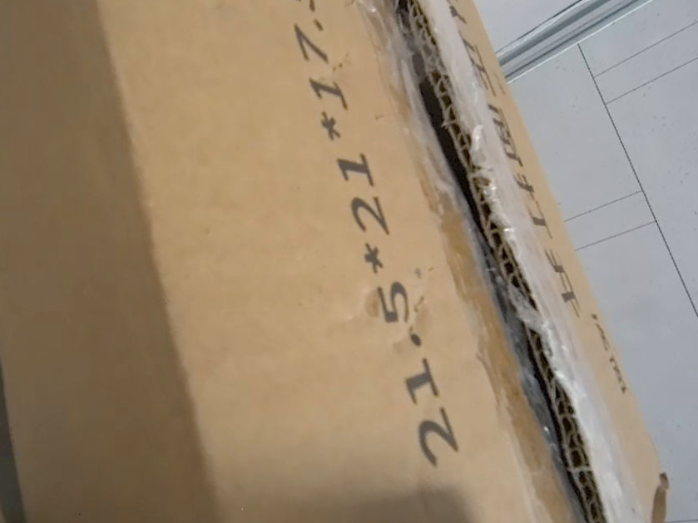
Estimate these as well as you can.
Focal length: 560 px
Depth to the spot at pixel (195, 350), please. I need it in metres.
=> Approximately 0.067 m
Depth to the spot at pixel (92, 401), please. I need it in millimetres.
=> Approximately 73 mm
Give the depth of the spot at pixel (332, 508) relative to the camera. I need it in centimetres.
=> Approximately 7.7 cm
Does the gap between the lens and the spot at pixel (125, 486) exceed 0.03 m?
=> Yep
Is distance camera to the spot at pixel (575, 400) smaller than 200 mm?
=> Yep
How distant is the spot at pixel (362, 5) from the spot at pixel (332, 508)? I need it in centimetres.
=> Approximately 11.3 cm
